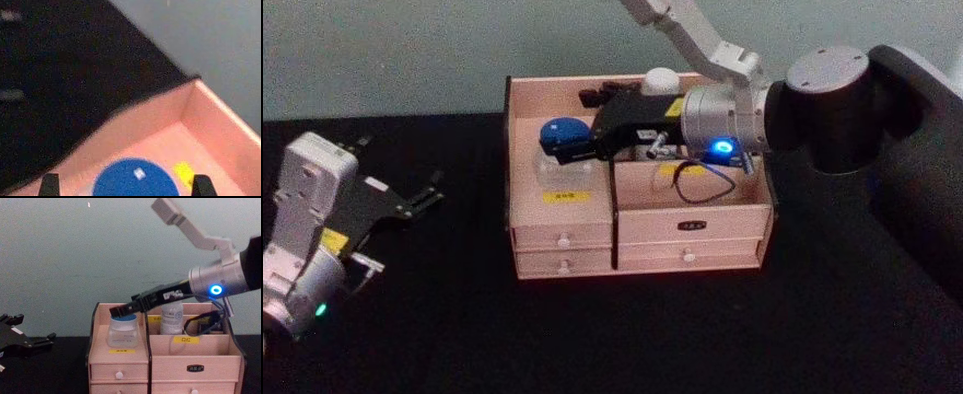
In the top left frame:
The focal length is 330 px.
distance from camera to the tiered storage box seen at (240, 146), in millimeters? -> 256 mm.
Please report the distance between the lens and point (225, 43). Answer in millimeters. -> 399 mm.
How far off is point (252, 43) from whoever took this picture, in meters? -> 0.367 m.
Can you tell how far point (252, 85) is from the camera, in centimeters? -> 39.0 cm.
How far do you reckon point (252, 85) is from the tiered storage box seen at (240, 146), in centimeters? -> 15.5 cm.
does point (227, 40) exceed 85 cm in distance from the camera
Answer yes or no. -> No.
